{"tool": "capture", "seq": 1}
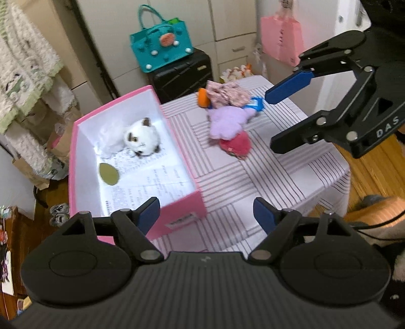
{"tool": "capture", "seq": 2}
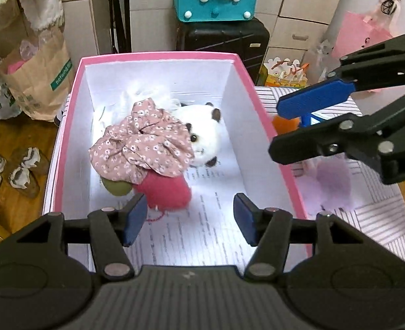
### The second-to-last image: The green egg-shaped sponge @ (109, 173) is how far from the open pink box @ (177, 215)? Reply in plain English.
Taking depth into account, the open pink box @ (177, 215) and the green egg-shaped sponge @ (109, 173) are 202 millimetres apart.

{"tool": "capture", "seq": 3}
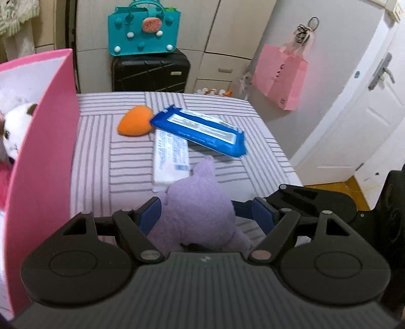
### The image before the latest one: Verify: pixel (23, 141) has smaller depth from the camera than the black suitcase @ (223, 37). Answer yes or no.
no

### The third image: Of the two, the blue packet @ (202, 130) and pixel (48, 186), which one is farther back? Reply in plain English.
Ranking the blue packet @ (202, 130) and pixel (48, 186) by depth, the farther comes out as the blue packet @ (202, 130).

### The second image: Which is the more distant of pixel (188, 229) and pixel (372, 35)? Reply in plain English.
Between pixel (188, 229) and pixel (372, 35), the object deeper in the scene is pixel (372, 35).

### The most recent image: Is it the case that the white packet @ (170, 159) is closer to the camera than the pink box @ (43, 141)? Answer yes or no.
no

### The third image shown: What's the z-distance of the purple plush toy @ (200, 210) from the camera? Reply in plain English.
The scene depth at the purple plush toy @ (200, 210) is 152 millimetres.

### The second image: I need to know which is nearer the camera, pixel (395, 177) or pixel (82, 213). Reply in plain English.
When pixel (395, 177) and pixel (82, 213) are compared by distance to the camera, the closer is pixel (395, 177).

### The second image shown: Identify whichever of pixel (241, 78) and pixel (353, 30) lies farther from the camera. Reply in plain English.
Comparing how far pixel (241, 78) and pixel (353, 30) are from the camera, the farther is pixel (353, 30).

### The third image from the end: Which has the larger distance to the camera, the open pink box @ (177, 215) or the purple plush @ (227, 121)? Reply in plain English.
In terms of distance to the camera, between the open pink box @ (177, 215) and the purple plush @ (227, 121) the larger belongs to the purple plush.

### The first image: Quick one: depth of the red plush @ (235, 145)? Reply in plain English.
The red plush @ (235, 145) sits 363 millimetres from the camera.

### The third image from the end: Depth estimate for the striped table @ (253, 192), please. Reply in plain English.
Relative to the camera, the striped table @ (253, 192) sits at a depth of 336 millimetres.

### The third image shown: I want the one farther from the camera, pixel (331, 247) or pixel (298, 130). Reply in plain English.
Of pixel (331, 247) and pixel (298, 130), the one with the larger depth is pixel (298, 130).

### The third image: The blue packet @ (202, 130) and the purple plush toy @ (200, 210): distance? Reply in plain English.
The estimated distance from the purple plush toy @ (200, 210) to the blue packet @ (202, 130) is 118 millimetres.

